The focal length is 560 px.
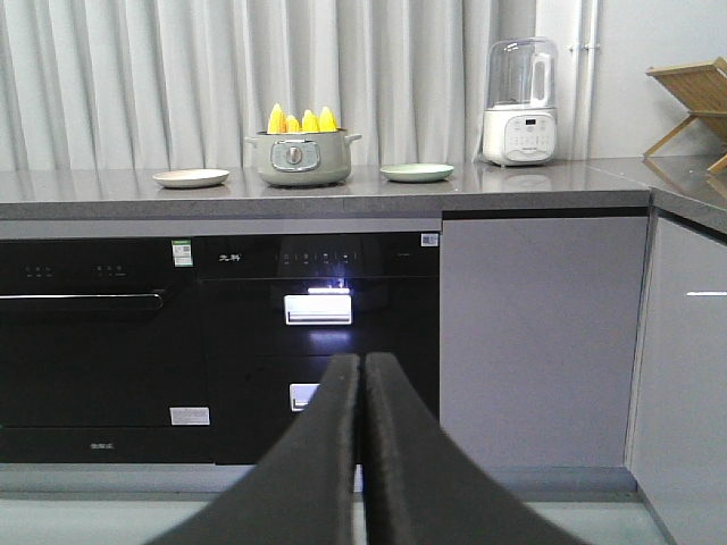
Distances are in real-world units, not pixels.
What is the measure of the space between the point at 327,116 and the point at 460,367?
29.19 inches

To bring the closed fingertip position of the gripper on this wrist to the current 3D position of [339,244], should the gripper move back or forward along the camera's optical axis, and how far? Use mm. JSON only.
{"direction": "forward", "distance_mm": 1178}

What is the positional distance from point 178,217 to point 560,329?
935 mm

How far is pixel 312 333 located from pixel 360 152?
762 mm

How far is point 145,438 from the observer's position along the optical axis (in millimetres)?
1501

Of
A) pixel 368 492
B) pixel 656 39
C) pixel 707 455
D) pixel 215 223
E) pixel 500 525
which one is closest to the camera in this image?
pixel 500 525

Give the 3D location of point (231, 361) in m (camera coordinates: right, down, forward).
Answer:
(-0.330, 0.264, 1.404)

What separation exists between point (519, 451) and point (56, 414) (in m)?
1.197

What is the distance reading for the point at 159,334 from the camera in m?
1.410

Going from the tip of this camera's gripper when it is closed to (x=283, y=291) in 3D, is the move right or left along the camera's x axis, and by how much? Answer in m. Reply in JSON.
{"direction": "left", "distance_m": 0.193}

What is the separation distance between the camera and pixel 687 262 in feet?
3.700

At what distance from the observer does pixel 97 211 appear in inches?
52.38

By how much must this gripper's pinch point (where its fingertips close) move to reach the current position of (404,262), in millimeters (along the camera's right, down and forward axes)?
(94, -13, 1189)

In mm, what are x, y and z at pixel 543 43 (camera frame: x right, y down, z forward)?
(515, -611, 1637)

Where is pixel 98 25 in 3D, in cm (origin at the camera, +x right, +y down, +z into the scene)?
(-85.8, -74.4, 183.7)

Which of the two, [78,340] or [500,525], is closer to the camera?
[500,525]

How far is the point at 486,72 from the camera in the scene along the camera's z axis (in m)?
1.794

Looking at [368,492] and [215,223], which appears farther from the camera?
[215,223]

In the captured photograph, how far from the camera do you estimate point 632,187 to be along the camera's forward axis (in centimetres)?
126.2

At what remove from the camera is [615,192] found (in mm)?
1256

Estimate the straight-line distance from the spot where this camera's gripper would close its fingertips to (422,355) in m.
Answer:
1.282

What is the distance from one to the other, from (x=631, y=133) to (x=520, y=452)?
42.58 inches

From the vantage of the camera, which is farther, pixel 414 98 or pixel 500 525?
pixel 414 98

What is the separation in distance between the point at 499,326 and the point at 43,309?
1.107m

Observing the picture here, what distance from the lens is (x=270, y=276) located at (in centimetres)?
133.5

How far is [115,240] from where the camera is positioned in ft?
4.436

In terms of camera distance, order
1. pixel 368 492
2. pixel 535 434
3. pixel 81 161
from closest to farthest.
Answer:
pixel 368 492
pixel 535 434
pixel 81 161
